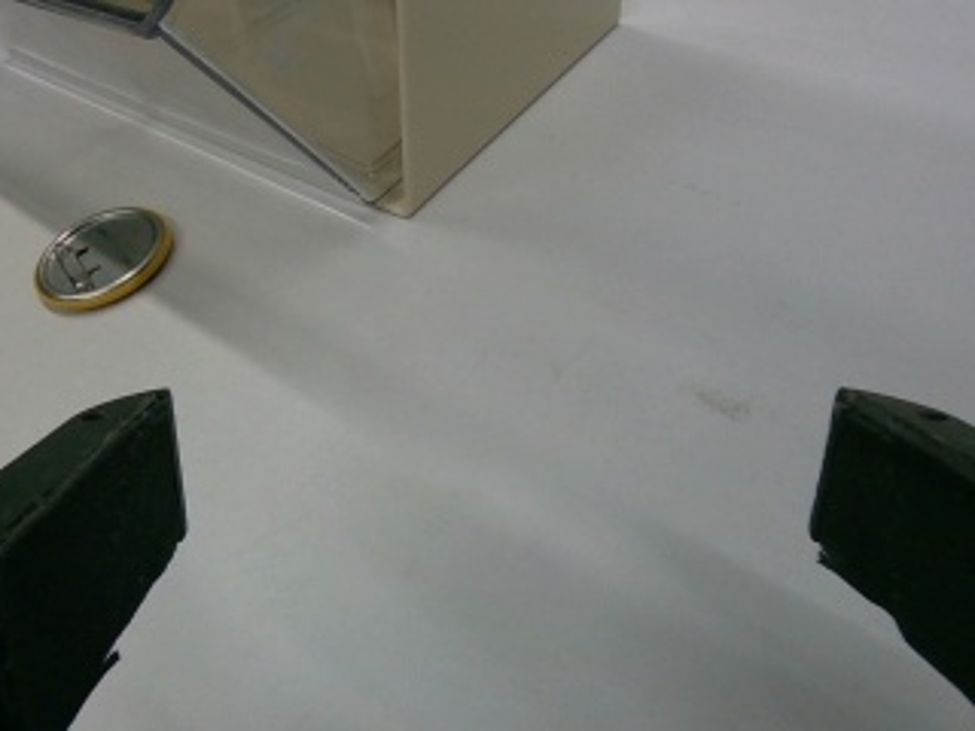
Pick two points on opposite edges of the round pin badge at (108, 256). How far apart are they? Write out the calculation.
Physical span ≈ 4.3 cm
Endpoints: (38, 291), (169, 226)
Span in pixels = √((169 − 38)² + (291 − 226)²) = 146 px
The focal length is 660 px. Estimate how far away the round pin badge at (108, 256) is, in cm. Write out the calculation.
Distance = focal length × physical span / span in pixels = 660 × 4.3 / 146 = 19.4 cm
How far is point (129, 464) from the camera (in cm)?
7.4
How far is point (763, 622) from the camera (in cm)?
11.3
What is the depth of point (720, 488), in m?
0.129
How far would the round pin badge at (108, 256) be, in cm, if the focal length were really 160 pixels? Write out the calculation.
Distance = focal length × physical span / span in pixels = 160 × 4.3 / 146 = 4.7 cm
